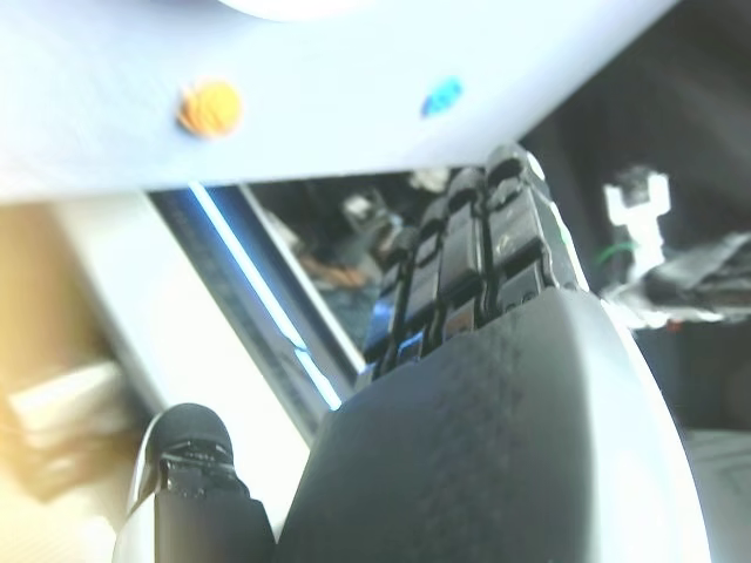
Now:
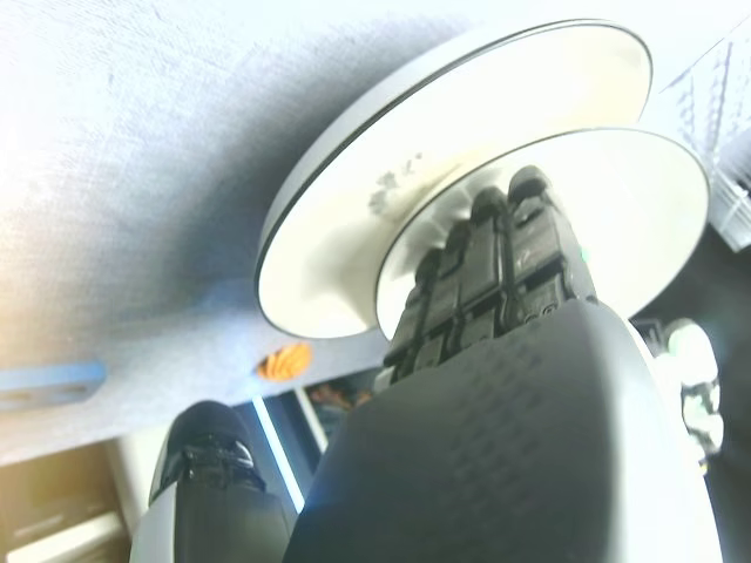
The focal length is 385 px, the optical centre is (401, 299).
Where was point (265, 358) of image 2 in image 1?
[183, 97]
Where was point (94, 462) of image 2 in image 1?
[75, 315]
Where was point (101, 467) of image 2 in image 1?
[84, 319]
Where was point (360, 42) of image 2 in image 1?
out of view
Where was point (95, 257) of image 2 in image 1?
out of view
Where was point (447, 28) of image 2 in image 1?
out of view
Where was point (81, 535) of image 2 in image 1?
[79, 378]
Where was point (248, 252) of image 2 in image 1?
out of view
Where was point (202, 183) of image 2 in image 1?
out of view
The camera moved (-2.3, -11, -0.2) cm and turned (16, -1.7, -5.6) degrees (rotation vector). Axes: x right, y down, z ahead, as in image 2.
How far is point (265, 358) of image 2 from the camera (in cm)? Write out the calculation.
Same point in image 1: (183, 97)
Lens distortion: small
With the camera's turn undone = (183, 97) rotated by (-16, 1.7, 5.6) degrees = (232, 204)
Parallax in y = 204 − 358 = -154 px
Pixels from centre = 204 − 299 = -95 px
Depth = (focal length × move down − pixels from centre × move ahead) / parallax = (385 × (-11) − (-95) × (-0.2)) / (-154) = (-4235 − 19) / (-154) = -4254 / (-154) = 27.6 cm
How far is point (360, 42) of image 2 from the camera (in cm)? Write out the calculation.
Same point in image 1: out of view, so can't triangulate
Depth by eye ≈ 11.2 cm
